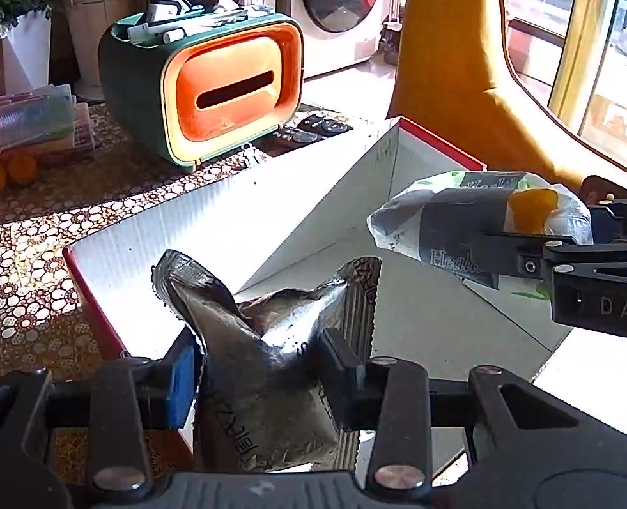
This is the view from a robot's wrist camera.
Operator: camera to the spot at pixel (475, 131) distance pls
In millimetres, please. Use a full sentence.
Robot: The spot at pixel (475, 131) lies at roughly 678 millimetres from the camera.
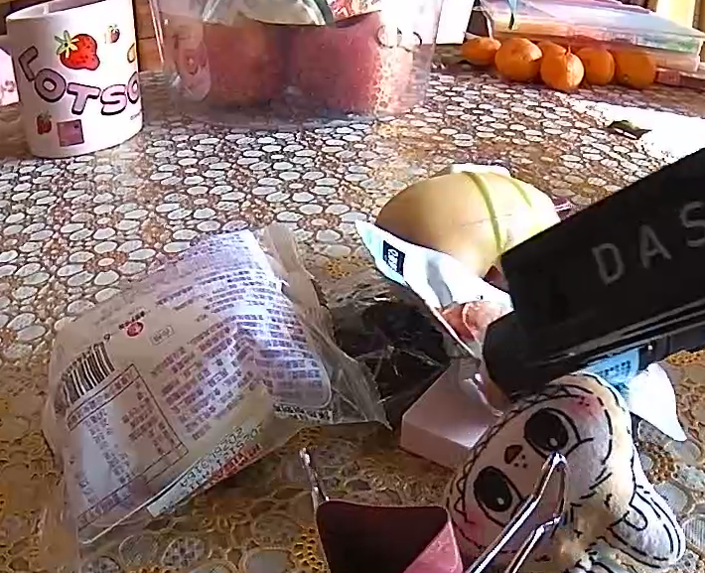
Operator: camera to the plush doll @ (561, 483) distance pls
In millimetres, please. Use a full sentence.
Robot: The plush doll @ (561, 483) lies at roughly 142 millimetres from the camera.
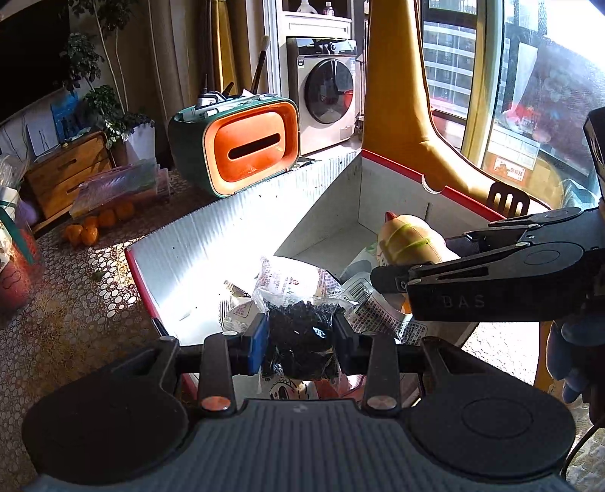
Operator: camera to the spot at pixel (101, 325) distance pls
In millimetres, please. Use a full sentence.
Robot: The spot at pixel (101, 325) lies at roughly 270 millimetres from the camera.
